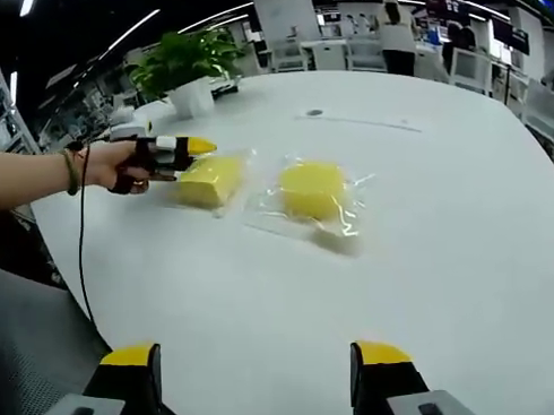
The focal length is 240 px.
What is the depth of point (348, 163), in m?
0.340
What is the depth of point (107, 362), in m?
0.079
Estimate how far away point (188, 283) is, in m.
0.270
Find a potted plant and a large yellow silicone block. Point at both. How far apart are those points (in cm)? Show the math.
Potted plant: pixel (176, 70), depth ≈ 57.8 cm
Large yellow silicone block: pixel (312, 186), depth ≈ 26.7 cm
Difference in the image plane ≈ 56.3 cm
Depth difference = 57.8 - 26.7 = 31.1 cm
Distance = √(difference in the image plane² + depth difference²) = √(56.3² + 31.1²) = 64.3 cm
